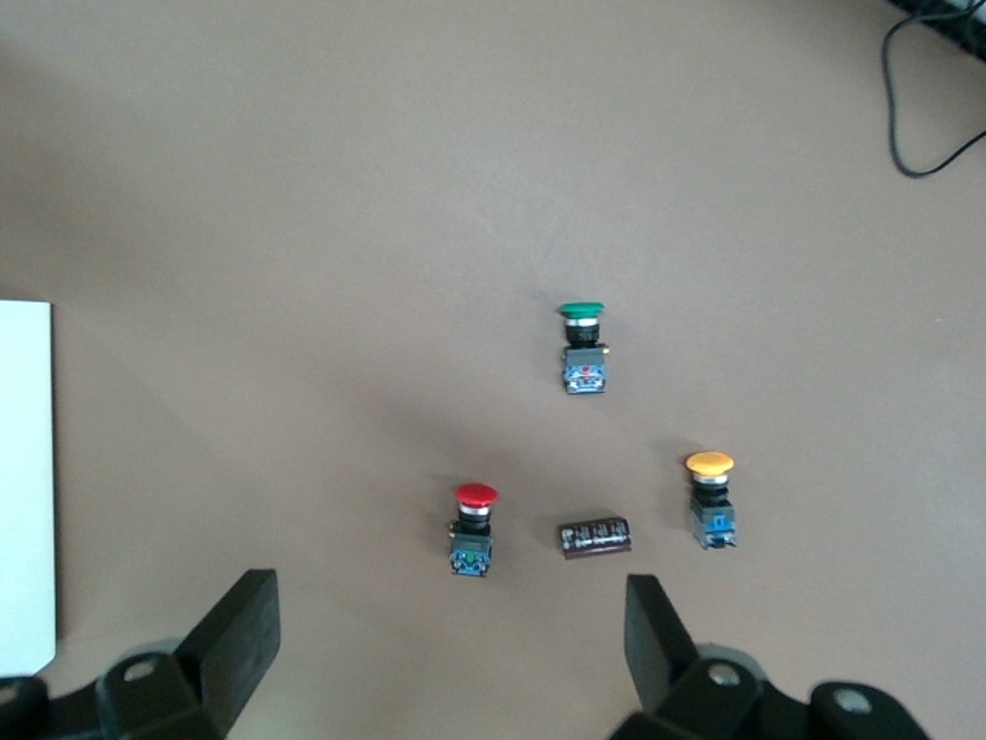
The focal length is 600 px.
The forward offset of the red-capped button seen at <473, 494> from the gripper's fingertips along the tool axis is 36.1 cm.
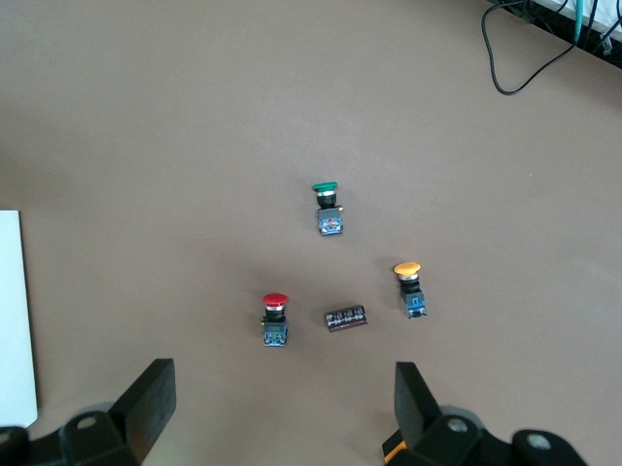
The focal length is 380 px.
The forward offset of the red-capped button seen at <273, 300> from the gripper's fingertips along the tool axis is 40.2 cm.
